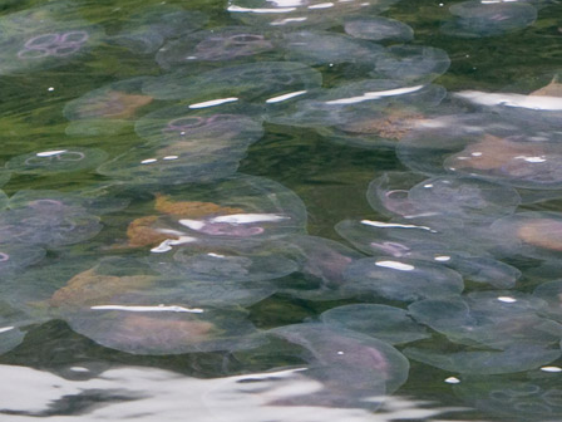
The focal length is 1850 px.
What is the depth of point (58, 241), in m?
2.12
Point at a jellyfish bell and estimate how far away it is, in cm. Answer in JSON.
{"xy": [312, 3], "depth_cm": 264.8}
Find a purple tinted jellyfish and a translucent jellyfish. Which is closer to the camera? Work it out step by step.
Purple tinted jellyfish: at (488, 18), depth ≈ 259.2 cm
Translucent jellyfish: at (159, 330), depth ≈ 195.7 cm
Depths: 195.7 < 259.2
Answer: translucent jellyfish
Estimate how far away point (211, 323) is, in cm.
196.9
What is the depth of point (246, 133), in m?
2.33
